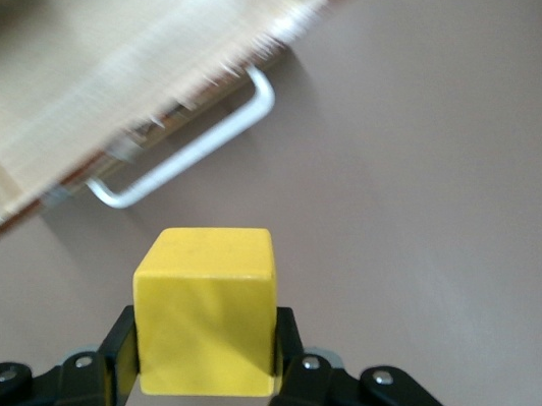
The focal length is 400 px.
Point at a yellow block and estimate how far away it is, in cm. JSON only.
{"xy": [206, 296], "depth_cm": 13.8}
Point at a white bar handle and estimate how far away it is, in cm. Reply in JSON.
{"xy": [235, 123], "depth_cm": 30.4}
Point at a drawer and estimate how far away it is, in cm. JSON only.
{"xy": [52, 64], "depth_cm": 33.3}
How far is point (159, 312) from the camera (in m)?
0.139
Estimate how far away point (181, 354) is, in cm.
14.2
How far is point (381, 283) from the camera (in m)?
0.496
